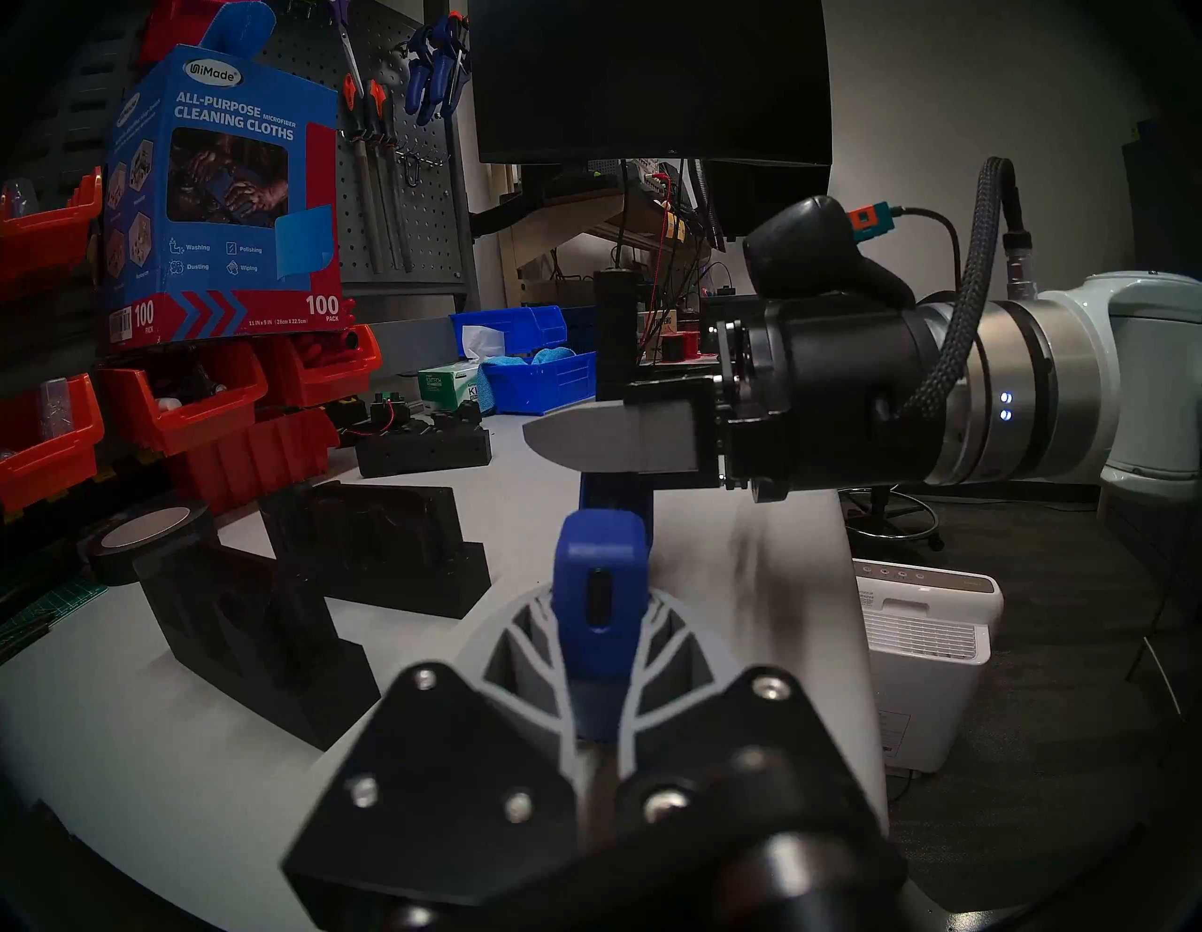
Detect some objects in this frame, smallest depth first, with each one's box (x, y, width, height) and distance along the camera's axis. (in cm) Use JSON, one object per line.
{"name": "red plastic bin", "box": [254, 324, 128, 84], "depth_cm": 40.2}
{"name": "red plastic bin", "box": [167, 409, 172, 104], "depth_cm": 42.2}
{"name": "black monitor", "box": [470, 0, 361, 236], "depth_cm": 65.3}
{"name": "blue plastic bin", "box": [482, 353, 114, 62], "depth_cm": 65.4}
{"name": "green cardboard box", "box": [418, 361, 61, 51], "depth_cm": 69.2}
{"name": "blue plastic bin", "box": [450, 305, 117, 52], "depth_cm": 76.6}
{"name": "white air purifier", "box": [854, 560, 150, 213], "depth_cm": 82.2}

